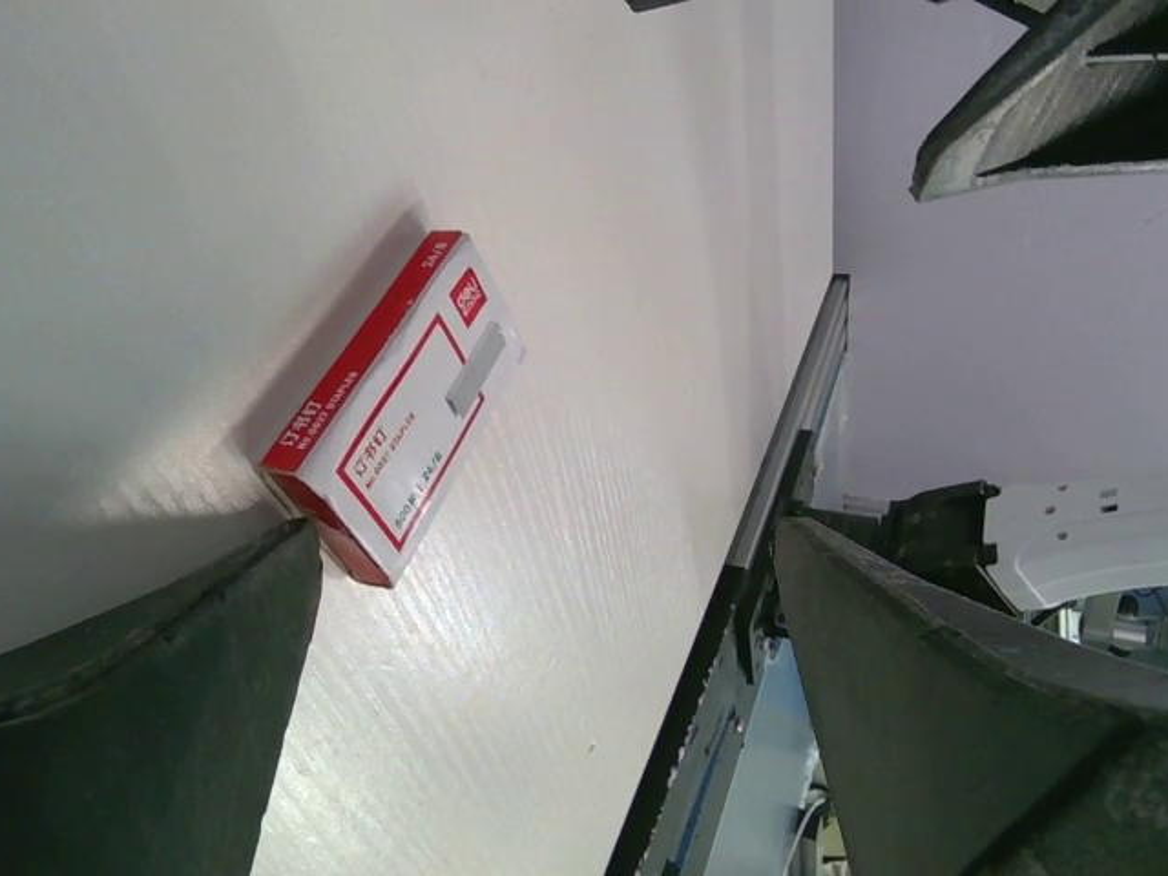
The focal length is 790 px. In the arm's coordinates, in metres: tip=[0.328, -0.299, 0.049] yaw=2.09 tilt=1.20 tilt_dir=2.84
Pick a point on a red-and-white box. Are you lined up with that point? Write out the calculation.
Red-and-white box: pixel (369, 451)
Spot straight below the gripper: (415, 515)
Error right in the picture ≈ -0.013 m
Error up in the picture ≈ 0.016 m
Picture right, in the arm's axes = (cos(yaw), sin(yaw)) = (cos(2.09), sin(2.09)) = (-0.496, 0.868)
Picture up, in the arm's axes = (-sin(yaw), cos(yaw)) = (-0.868, -0.496)
Move = error right · picture right + error up · picture up = -0.013 · (-0.496, 0.868) + 0.016 · (-0.868, -0.496) = (-0.007, -0.019) m
Goal = tip + move = (0.328, -0.299) + (-0.007, -0.019) = (0.321, -0.318) m
Distance to move = √((-0.007)² + (-0.019)²) = 0.02025 m
Lined up (within 0.02 m)? 0.02025 ≥ 0.02, so no
